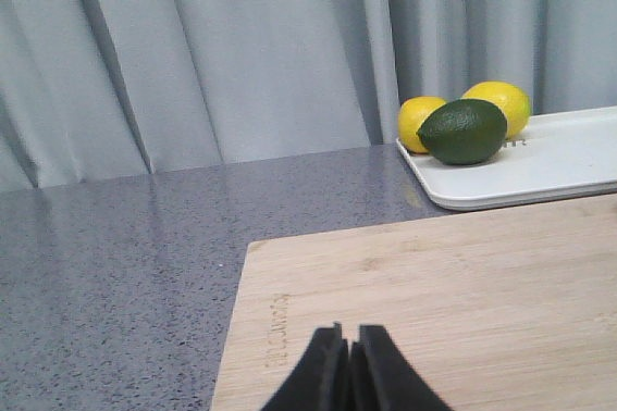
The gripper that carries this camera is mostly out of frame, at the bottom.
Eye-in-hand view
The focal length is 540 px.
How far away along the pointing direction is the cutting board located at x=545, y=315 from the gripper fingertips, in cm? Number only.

12.6

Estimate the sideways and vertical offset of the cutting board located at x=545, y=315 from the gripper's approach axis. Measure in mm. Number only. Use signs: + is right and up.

94, -51

